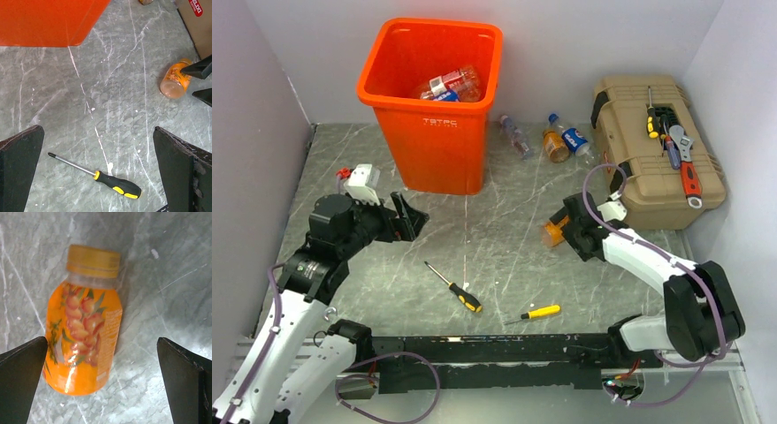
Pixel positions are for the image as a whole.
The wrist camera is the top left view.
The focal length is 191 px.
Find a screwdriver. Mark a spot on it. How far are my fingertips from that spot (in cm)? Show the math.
Where the fingertips would meet: pixel (97, 129), depth: about 14.9 cm
Screwdriver: pixel (103, 176), depth: about 36.8 cm
Ahead = object depth - fingertip depth = 36.8 - 14.9 = 21.9 cm
Right of the fingertips: about 0.3 cm
Down from the fingertips: about 11.7 cm
Total distance = sqrt(ahead^2 + right^2 + down^2) = sqrt(21.9^2 + 0.3^2 + 11.7^2) = 24.8 cm
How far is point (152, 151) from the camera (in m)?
0.450
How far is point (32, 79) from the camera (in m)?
0.379
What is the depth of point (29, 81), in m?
0.376
